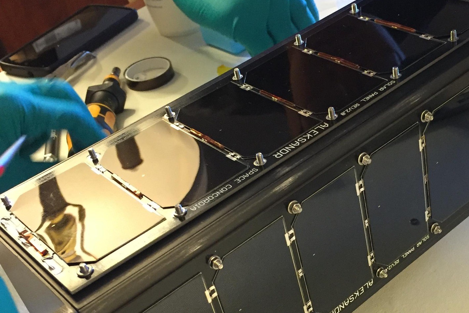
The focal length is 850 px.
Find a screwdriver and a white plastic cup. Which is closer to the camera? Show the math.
Screwdriver: pixel (105, 103), depth ≈ 65.4 cm
White plastic cup: pixel (165, 11), depth ≈ 75.1 cm
Depths: 65.4 < 75.1
Answer: screwdriver
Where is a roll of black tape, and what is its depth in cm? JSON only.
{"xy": [149, 73], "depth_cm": 71.0}
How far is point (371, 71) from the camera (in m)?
0.535
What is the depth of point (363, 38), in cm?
56.4
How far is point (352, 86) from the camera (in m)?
0.527
